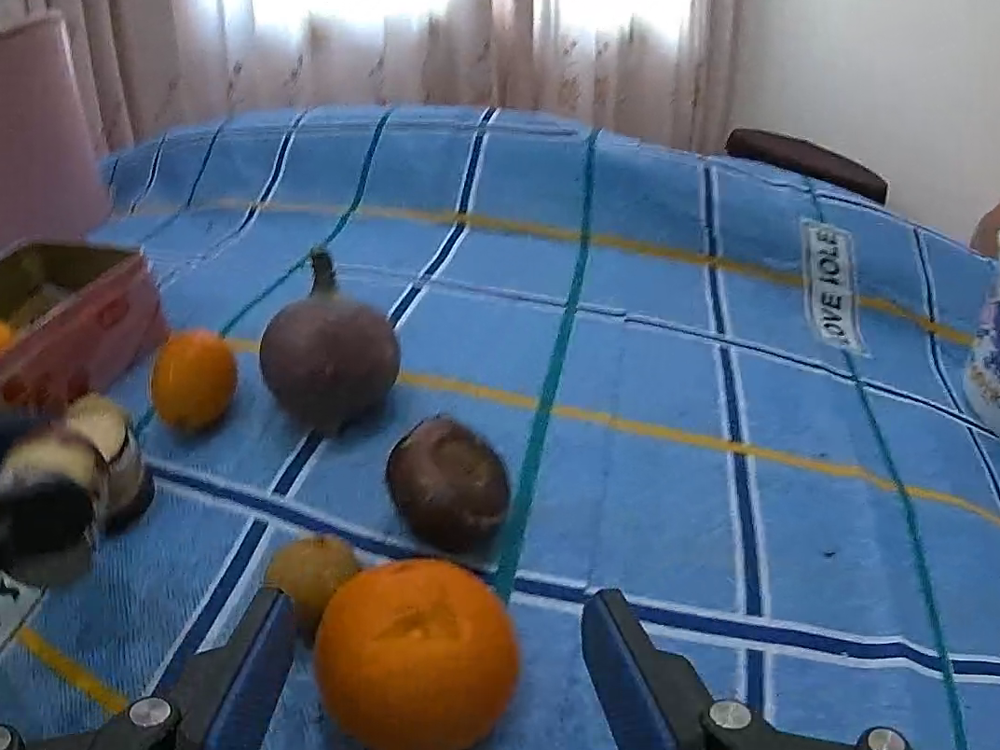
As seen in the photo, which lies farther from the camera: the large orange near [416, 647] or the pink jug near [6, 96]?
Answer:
I think the pink jug.
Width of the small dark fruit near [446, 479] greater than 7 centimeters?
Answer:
no
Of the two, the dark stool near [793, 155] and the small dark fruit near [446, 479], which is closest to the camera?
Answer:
The closer one is the small dark fruit.
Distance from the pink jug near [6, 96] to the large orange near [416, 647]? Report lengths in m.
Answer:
Roughly 0.500 meters in a straight line.
